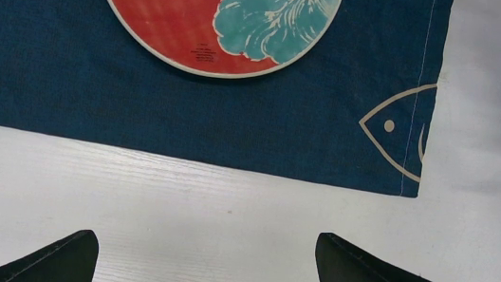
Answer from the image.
- Does the part of the dark blue placemat @ (x=27, y=48) fall inside the left half of the frame?
- Yes.
- If the centre marker had to be moved to sit on the dark blue placemat @ (x=27, y=48), should the marker go right or left?
- Left.
